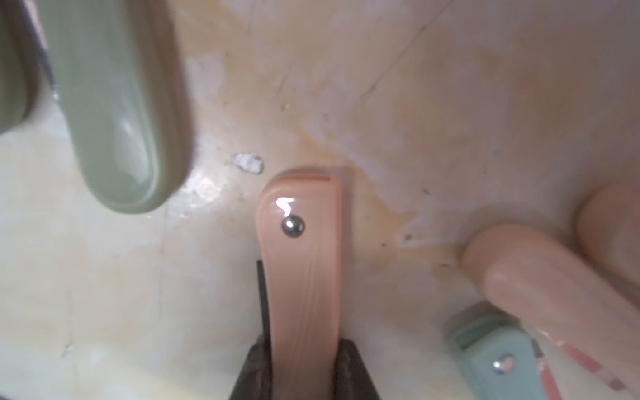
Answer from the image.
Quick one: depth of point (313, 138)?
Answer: 7.8 cm
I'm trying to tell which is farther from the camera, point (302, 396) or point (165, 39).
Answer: Point (302, 396)
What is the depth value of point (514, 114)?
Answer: 8.2 cm
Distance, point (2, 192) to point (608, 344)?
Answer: 17.4 cm
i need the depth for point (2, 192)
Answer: 7.3 cm
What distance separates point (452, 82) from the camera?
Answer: 7.8 cm
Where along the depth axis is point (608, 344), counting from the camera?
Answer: 9.7 cm
